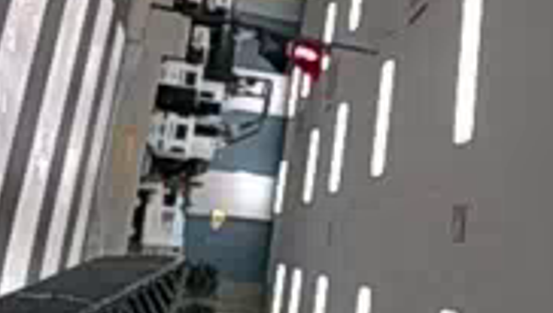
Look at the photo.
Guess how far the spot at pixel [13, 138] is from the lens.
It's 370.2 centimeters away.
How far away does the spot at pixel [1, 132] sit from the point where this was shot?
Depth: 350.4 centimeters.
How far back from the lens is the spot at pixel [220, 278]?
The camera is 1278.5 centimeters from the spot at pixel [220, 278].
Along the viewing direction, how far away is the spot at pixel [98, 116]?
Its depth is about 584.1 centimeters.
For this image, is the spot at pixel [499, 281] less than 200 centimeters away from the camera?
no
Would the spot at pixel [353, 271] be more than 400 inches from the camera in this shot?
no
